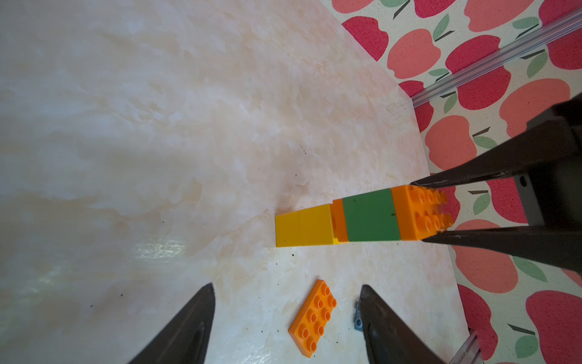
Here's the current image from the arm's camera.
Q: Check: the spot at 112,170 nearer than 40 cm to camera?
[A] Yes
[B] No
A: [A] Yes
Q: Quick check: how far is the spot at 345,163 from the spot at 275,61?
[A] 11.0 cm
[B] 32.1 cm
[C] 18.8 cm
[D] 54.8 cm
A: [C] 18.8 cm
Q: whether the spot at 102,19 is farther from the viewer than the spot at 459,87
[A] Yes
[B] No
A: [B] No
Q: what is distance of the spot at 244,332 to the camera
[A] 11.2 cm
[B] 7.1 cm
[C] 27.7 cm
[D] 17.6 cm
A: [D] 17.6 cm
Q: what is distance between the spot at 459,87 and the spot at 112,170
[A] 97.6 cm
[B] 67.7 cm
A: [A] 97.6 cm
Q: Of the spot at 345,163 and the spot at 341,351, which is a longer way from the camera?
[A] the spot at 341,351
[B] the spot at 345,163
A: [B] the spot at 345,163
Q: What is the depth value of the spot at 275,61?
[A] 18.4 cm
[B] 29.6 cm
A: [B] 29.6 cm
